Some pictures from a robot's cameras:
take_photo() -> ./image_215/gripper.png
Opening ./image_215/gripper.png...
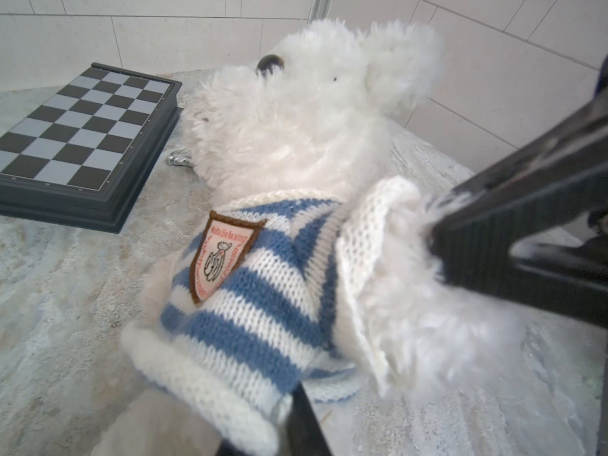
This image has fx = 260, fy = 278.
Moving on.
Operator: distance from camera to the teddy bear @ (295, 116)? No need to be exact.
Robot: About 14 centimetres
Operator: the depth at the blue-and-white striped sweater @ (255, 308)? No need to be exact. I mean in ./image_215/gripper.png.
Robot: About 7 centimetres
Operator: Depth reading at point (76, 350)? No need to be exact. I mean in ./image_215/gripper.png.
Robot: About 17 centimetres
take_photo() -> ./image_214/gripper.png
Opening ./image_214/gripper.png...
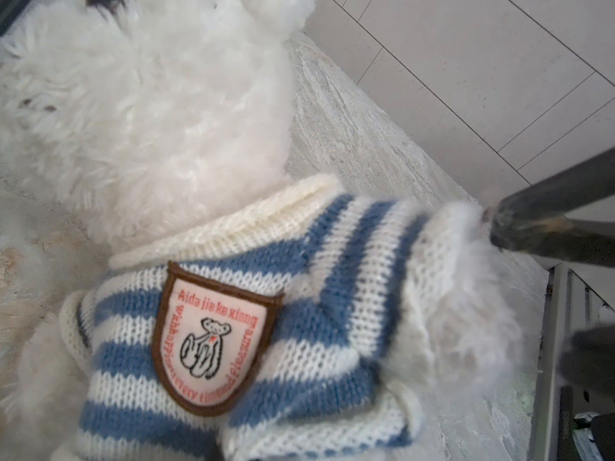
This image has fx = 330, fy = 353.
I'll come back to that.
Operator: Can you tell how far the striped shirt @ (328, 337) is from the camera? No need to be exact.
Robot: About 8 centimetres
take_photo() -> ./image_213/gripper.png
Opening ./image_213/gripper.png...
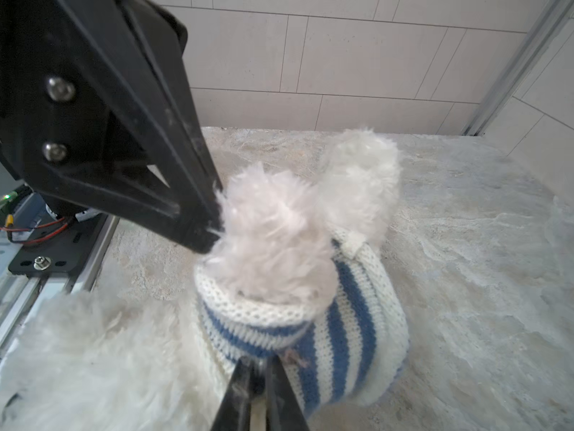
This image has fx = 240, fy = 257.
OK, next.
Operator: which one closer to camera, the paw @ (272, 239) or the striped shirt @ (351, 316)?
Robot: The paw
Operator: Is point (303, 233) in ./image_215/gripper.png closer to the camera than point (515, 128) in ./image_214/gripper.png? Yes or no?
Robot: Yes
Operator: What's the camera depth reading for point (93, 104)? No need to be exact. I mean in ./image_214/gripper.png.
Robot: About 9 centimetres
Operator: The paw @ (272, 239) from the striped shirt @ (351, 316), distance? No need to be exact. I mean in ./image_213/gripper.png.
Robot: About 6 centimetres
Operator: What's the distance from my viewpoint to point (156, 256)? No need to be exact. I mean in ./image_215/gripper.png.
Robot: About 23 centimetres
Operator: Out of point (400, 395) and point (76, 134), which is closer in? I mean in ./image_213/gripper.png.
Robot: Point (76, 134)
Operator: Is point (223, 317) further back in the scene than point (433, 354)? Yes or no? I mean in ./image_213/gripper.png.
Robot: No
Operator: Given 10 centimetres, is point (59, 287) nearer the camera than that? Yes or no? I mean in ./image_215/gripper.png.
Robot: No
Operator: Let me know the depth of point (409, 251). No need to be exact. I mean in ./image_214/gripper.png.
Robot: About 9 centimetres
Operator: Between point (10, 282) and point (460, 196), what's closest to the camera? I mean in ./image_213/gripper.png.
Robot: Point (10, 282)
